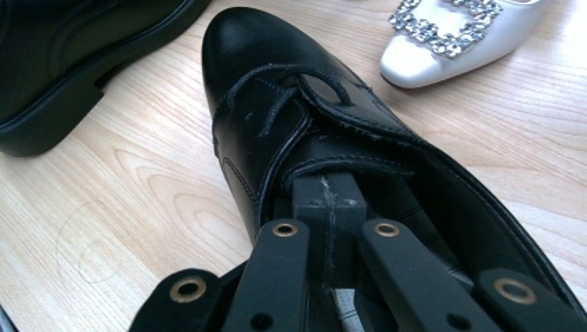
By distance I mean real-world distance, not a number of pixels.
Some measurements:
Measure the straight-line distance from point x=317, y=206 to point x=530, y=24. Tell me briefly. Around 20.0 cm, point to point.
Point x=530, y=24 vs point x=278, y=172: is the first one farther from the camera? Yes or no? Yes
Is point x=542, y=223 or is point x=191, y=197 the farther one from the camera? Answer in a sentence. Point x=191, y=197 is the farther one.
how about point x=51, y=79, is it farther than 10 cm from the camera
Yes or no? Yes
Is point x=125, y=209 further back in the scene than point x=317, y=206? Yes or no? Yes
